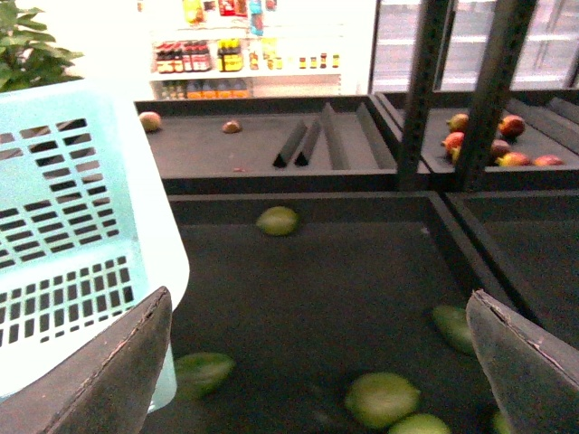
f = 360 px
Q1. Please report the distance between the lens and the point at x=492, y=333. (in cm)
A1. The depth is 8.8 cm.

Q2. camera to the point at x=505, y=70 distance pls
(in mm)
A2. Roughly 685 mm from the viewpoint.

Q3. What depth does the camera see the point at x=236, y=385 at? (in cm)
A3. It's about 50.1 cm away.

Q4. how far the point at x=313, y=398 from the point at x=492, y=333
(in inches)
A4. Just about 18.2 in.

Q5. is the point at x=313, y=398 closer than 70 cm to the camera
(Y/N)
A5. Y

